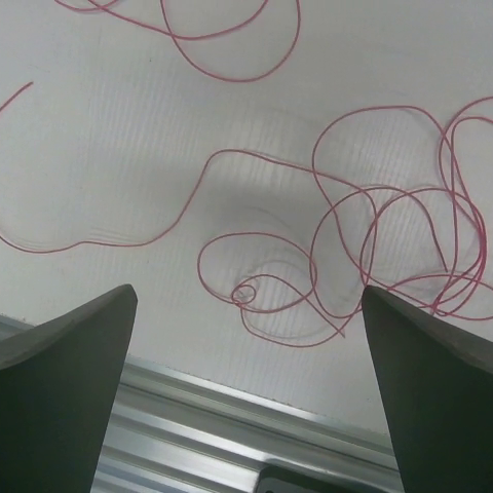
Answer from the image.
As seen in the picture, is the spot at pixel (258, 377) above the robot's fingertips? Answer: No.
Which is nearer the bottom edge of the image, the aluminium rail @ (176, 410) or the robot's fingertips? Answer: The aluminium rail @ (176, 410) is closer to the bottom edge than the robot's fingertips.
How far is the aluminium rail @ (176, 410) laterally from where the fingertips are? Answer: 51 mm to the left to line up with the aluminium rail @ (176, 410).
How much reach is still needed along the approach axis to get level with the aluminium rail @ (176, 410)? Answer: Looks like 14 mm.
